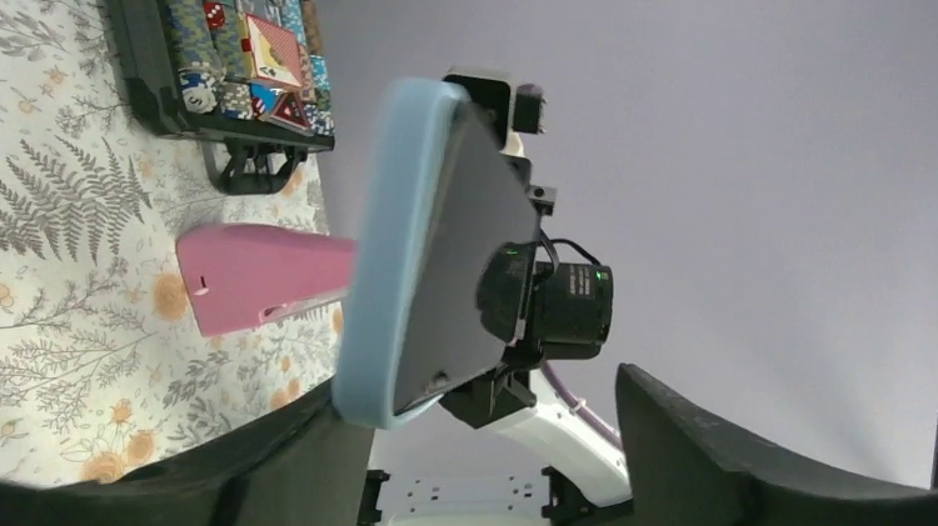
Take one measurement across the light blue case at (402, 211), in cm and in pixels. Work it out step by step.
True size: about 7.1 cm
Endpoints: (381, 427), (416, 80)
Size in the image = sqrt((416 - 381)^2 + (427 - 80)^2) = 349 px
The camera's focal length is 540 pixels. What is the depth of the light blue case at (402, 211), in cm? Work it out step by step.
Depth = focal length * true size / size in the image = 540 * 7.1 / 349 = 11.0 cm
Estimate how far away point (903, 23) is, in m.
0.73
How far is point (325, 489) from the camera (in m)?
0.10
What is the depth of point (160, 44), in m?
0.46
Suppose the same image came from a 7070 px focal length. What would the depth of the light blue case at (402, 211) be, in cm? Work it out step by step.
Depth = focal length * true size / size in the image = 7070 * 7.1 / 349 = 143.8 cm
